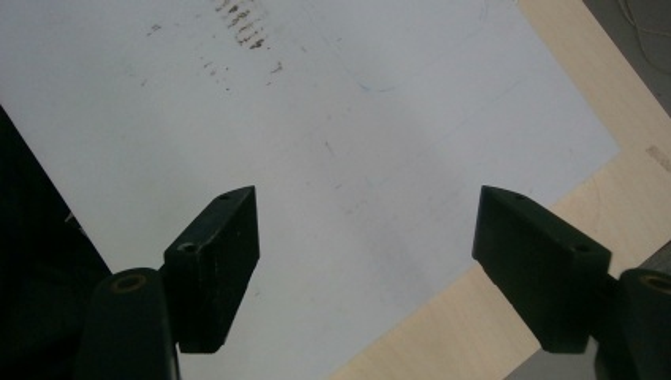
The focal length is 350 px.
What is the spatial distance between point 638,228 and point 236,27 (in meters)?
0.488

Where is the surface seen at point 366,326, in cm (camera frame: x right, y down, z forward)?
(3.0, 13.3, 33.2)

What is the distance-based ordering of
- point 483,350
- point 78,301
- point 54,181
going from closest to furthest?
1. point 54,181
2. point 483,350
3. point 78,301

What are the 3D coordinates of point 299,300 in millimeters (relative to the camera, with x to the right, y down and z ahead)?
(-34, 106, 330)

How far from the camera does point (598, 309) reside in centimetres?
6.9

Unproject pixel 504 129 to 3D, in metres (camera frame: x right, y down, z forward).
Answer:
(0.178, -0.064, 0.361)

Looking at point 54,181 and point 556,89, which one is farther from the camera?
point 556,89

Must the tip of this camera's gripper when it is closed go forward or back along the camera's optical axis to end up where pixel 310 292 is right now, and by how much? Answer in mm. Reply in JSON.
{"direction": "forward", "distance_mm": 219}

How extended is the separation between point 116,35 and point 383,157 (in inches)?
11.60

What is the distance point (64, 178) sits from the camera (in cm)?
32.6

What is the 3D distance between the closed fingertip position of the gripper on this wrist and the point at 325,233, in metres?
0.229

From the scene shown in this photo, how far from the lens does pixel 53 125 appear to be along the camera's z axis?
0.330m

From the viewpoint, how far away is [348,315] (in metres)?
0.332

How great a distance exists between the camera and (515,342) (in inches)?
14.11

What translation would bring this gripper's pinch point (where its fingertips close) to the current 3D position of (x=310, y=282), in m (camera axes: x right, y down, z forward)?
(-0.032, 0.083, 0.220)

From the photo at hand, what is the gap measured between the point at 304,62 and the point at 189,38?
11.9 centimetres

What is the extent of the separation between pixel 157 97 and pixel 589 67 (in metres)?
0.478

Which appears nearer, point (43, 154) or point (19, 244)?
point (43, 154)

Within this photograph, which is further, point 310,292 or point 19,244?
point 19,244

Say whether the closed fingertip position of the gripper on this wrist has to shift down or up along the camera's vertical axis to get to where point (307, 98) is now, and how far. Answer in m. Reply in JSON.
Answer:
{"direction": "up", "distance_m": 0.098}

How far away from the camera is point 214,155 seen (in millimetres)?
337

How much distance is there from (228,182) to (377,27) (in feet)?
0.731

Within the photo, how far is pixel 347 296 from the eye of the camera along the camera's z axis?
33.3 cm

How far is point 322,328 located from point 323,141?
18.2 centimetres

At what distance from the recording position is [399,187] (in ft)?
1.138

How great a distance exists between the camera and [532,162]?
360 millimetres

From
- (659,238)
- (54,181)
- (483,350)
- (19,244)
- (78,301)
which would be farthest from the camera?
(19,244)
